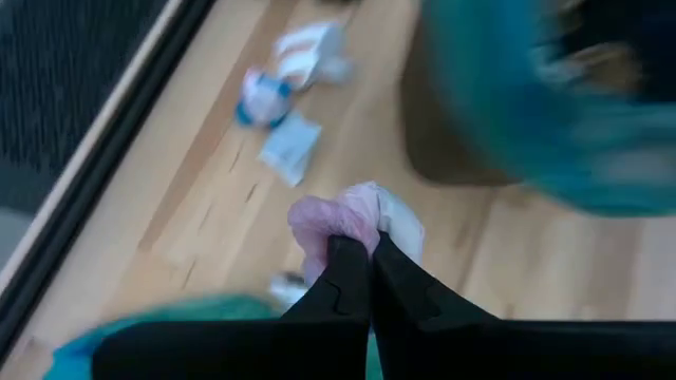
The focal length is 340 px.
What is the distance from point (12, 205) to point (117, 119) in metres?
0.328

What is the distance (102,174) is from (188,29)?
17.2 cm

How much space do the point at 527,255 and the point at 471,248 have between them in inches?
2.39

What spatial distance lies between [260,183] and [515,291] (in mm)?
279

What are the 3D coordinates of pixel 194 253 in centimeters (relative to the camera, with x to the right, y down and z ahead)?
(-13.7, 5.7, 32.0)

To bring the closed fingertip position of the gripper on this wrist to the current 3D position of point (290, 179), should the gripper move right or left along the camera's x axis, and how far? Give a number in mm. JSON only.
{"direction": "left", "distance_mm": 59}

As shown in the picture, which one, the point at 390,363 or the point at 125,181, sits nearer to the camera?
the point at 390,363

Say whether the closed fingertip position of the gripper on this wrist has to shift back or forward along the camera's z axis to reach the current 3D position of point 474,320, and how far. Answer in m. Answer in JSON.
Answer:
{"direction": "back", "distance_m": 0.052}

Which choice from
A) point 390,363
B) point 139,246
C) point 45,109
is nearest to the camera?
point 390,363

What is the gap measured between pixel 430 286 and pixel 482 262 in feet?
1.002

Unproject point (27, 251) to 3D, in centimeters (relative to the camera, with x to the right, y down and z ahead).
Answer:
(-27.4, 5.1, 29.7)

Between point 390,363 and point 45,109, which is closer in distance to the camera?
point 390,363

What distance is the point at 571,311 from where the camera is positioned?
0.345m

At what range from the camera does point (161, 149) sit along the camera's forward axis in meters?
0.336

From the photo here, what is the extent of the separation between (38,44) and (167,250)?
1.625 ft

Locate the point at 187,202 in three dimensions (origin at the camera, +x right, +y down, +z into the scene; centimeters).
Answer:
(-14.8, 0.8, 32.9)

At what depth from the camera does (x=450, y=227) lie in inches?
13.76

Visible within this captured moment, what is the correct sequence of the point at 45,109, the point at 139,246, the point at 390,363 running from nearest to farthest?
1. the point at 390,363
2. the point at 139,246
3. the point at 45,109

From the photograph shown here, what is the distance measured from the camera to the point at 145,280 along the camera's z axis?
31.2 cm

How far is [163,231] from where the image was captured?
1.054ft

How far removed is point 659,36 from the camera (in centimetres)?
22.9

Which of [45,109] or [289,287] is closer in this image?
[289,287]

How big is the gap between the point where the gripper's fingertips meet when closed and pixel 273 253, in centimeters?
23.3

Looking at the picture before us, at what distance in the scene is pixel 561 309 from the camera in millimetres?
344

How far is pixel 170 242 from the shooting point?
1.051ft

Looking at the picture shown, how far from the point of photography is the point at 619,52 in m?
0.246

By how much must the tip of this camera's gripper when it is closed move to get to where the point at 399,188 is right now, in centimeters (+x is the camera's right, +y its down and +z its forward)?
(5.1, -2.4, 24.3)
